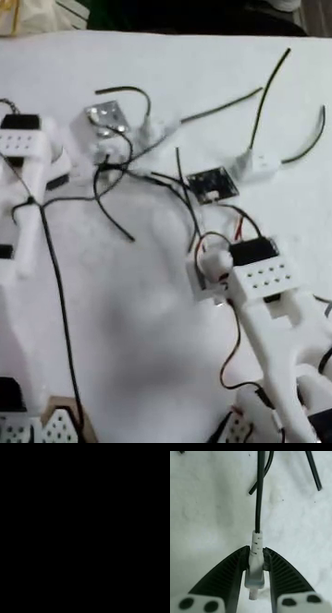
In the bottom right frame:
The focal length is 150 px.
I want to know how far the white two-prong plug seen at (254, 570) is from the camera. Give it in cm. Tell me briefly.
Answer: Looks like 11.8 centimeters.
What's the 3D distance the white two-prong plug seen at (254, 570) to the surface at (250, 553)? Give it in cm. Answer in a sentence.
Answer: It comes to 1.4 centimeters.
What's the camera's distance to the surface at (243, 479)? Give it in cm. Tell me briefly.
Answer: Looks like 13.5 centimeters.
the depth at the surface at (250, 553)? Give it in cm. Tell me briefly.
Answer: Around 11.9 centimeters.
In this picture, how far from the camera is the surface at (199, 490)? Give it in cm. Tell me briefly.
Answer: Estimated at 14.1 centimeters.
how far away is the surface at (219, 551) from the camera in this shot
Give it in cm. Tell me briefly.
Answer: About 15.5 centimeters.
